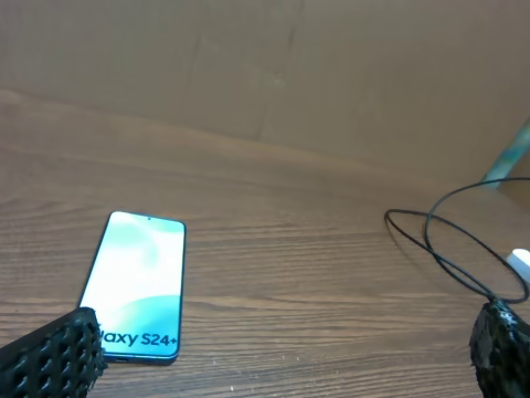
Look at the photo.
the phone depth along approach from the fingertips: 155 millimetres
